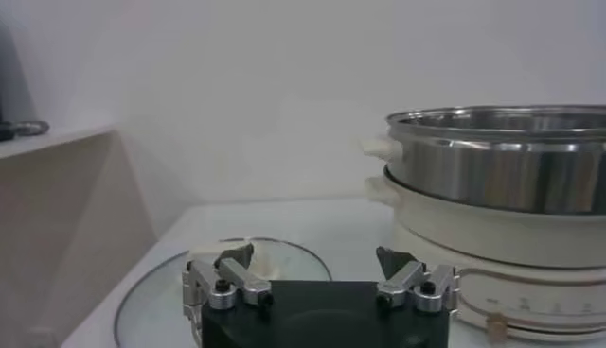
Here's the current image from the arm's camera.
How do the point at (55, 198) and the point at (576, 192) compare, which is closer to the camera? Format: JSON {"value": "point at (576, 192)"}
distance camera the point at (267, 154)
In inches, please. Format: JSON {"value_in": 29.7}
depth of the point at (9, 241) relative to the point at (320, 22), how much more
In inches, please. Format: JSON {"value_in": 6.8}
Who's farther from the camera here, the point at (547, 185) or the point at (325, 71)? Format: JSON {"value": "point at (325, 71)"}
